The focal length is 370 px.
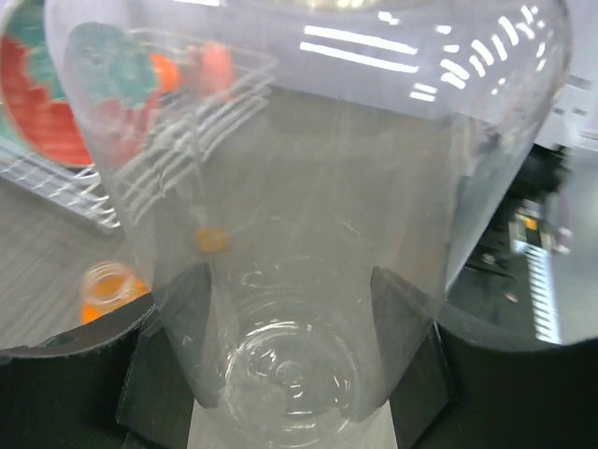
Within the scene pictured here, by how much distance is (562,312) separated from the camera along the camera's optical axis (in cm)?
43.2

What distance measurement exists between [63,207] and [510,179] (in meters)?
0.562

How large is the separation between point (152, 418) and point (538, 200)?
1.551ft

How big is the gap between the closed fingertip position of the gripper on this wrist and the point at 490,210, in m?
0.402

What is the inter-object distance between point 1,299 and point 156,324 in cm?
41.3

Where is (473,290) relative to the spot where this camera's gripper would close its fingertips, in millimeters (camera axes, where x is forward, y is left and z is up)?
(291, -212, -59)

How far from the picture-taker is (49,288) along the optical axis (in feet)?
1.309

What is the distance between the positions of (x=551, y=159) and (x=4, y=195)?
0.671 meters

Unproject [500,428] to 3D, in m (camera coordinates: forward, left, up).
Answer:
(0.061, -0.034, -0.034)

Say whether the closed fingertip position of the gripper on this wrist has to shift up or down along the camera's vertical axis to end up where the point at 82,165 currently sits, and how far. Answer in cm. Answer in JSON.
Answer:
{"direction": "up", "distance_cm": 9.9}

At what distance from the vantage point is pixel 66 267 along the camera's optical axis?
41.7 centimetres

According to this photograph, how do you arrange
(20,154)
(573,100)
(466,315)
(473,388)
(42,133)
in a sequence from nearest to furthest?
1. (473,388)
2. (466,315)
3. (573,100)
4. (42,133)
5. (20,154)

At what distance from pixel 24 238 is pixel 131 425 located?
18.56 inches

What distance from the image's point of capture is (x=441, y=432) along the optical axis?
79mm

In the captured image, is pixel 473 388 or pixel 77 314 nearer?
pixel 473 388

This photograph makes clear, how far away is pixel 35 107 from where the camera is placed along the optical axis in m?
0.420

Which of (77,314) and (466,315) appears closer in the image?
(466,315)

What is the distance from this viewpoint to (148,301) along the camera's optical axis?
102 mm

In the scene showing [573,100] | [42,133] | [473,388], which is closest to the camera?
[473,388]

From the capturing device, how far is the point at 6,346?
0.355 meters

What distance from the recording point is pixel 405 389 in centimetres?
10.4

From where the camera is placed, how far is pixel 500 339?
7.4cm

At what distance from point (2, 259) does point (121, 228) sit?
0.131 metres

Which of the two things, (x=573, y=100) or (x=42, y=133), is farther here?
(x=42, y=133)

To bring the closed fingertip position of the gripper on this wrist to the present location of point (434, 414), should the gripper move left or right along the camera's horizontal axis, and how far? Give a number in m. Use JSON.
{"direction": "right", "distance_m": 0.034}

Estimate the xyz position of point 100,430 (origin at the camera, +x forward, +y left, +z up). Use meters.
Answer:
(0.067, 0.037, -0.038)

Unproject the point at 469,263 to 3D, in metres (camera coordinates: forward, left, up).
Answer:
(0.462, -0.215, -0.046)
